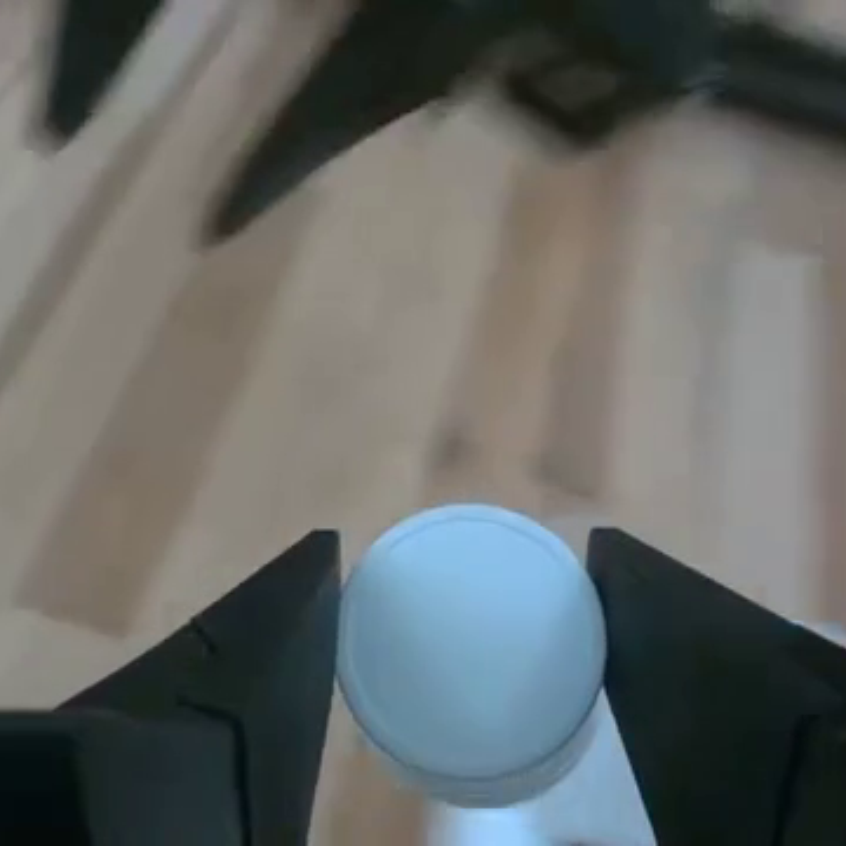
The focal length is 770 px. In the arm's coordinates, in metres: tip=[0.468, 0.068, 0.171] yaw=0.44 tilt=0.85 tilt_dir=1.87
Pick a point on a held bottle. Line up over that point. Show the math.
Held bottle: pixel (468, 640)
Spot straight below the gripper: (465, 558)
Error right in the image ≈ -0.002 m
Error up in the image ≈ -0.013 m
Image right, in the arm's axes = (cos(yaw), sin(yaw)) = (cos(0.44), sin(0.44)) = (0.905, 0.426)
Image up, in the arm's axes = (-sin(yaw), cos(yaw)) = (-0.426, 0.905)
Move = error right × image right + error up × image up = -0.002 × (0.905, 0.426) + (-0.013) × (-0.426, 0.905) = (0.004, -0.013) m
Goal = tip + move = (0.468, 0.068) + (0.004, -0.013) = (0.472, 0.055) m
Distance to move = √(0.004² + (-0.013)²) = 0.014 m
Already lined up (within 0.02 m)? 0.014 < 0.02, so yes
